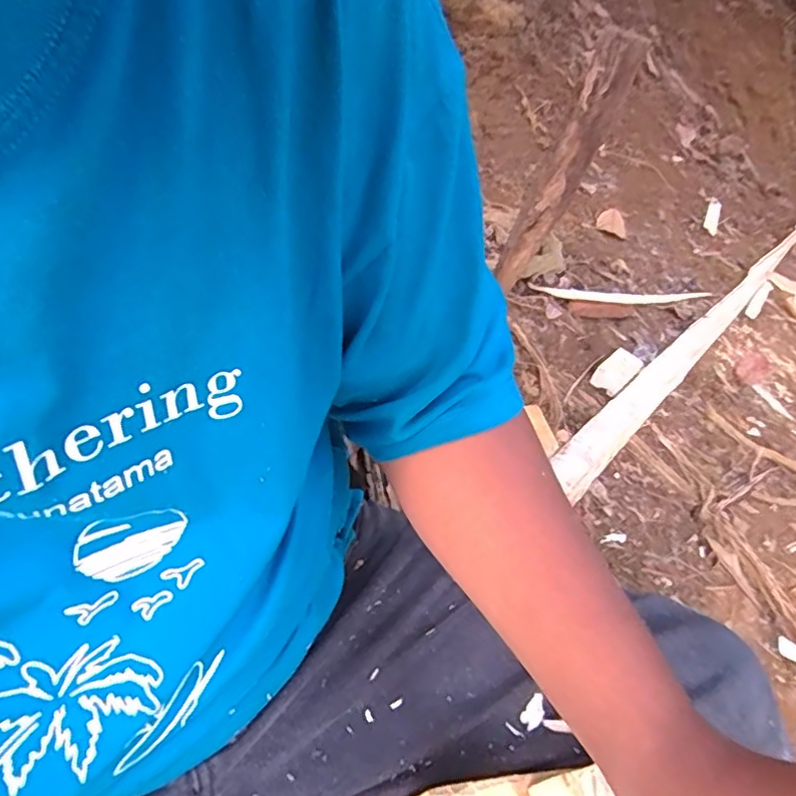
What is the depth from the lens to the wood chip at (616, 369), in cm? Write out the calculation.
Edge pixels: (597, 389), (633, 354)
Actual size parallel to the image plane ≈ 7.7 cm
Size in pixels = √((633 − 597)² + (389 − 354)²) = 50 px
Focal length ≈ 580 px
Depth = focal length × actual size / size in pixels = 580 × 7.7 / 50 = 89.3 cm
